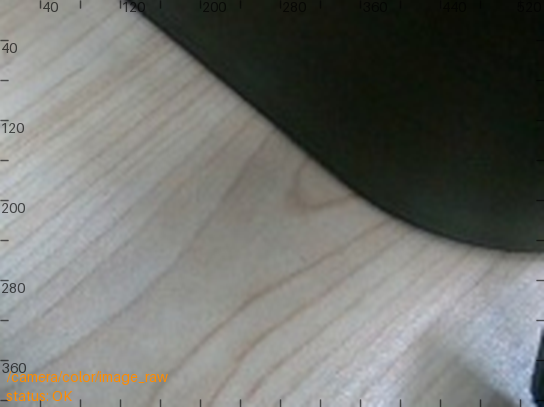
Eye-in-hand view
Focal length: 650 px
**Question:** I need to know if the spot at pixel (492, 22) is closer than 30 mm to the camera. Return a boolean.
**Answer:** false

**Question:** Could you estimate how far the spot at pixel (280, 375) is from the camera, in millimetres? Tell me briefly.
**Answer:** About 99 mm from the camera.

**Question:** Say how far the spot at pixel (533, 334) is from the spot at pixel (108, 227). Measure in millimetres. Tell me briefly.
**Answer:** Just about 71 mm.

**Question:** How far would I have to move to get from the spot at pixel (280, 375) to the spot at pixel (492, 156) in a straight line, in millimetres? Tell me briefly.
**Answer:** Somewhere around 44 mm.

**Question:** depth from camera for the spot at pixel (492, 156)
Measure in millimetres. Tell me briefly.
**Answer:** Its depth is about 96 mm.

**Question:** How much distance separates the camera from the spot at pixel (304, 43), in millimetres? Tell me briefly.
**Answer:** That's 103 mm.

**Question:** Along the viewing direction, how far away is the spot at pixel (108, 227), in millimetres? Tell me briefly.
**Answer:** Roughly 106 mm from the viewpoint.

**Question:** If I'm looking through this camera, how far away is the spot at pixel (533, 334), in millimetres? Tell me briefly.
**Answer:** Approximately 110 mm.

